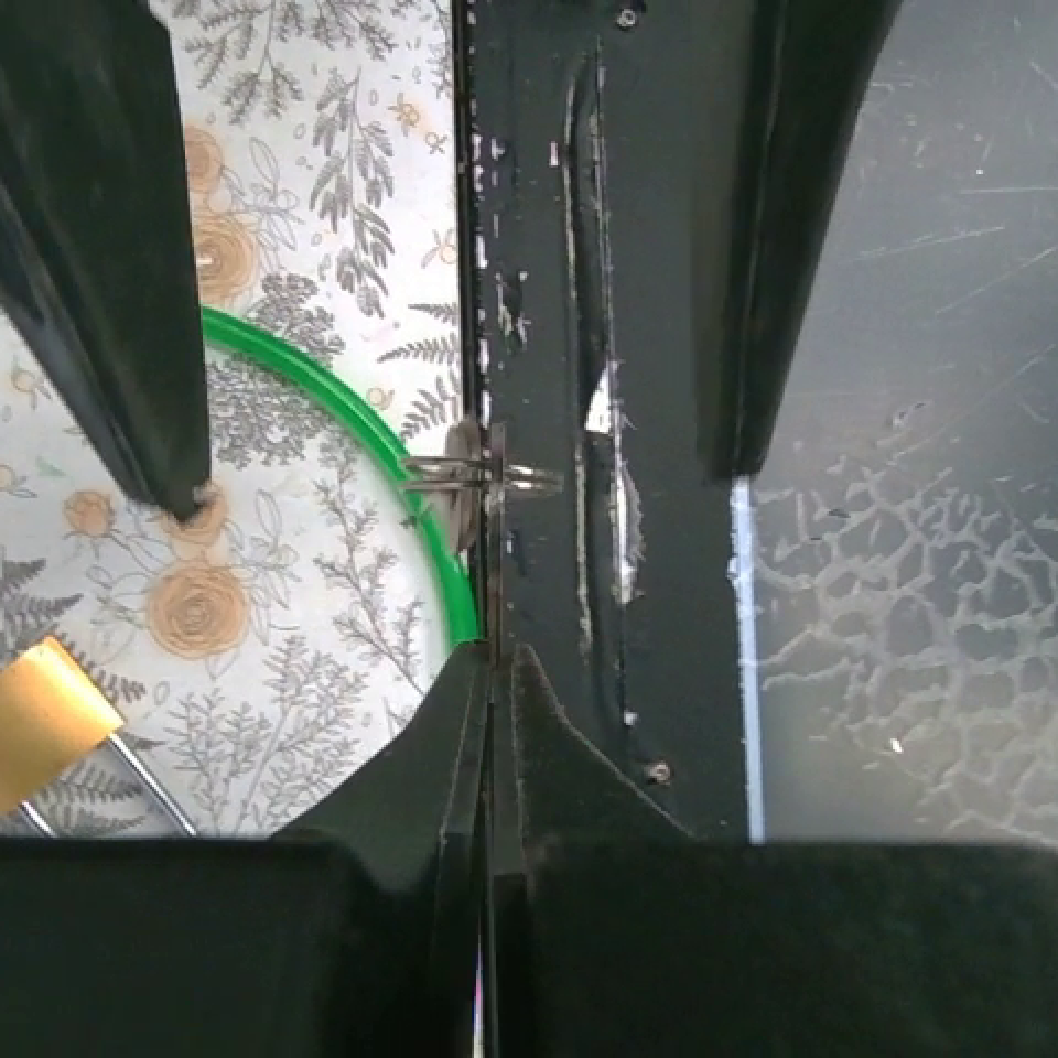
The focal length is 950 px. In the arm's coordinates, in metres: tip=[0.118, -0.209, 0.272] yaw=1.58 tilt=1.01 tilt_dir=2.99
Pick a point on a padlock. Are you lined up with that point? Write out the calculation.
Padlock: at (20, 724)
Going straight down, the gripper lands at: (348, 654)
Gap right in the image ≈ -0.122 m
Gap up in the image ≈ -0.026 m
Image right, in the arm's axes = (cos(yaw), sin(yaw)) = (cos(1.58), sin(1.58)) = (-0.009, 1.000)
Image up, in the arm's axes = (-sin(yaw), cos(yaw)) = (-1.000, -0.009)
Move = gap right × image right + gap up × image up = -0.122 × (-0.009, 1.000) + (-0.026) × (-1.000, -0.009) = (0.027, -0.122) m
Target = tip + move = (0.118, -0.209) + (0.027, -0.122) = (0.145, -0.331) m
Length of the move = √(0.027² + (-0.122)²) = 0.125 m
Lined up (within 0.02 m)? 0.125 ≥ 0.02, so no
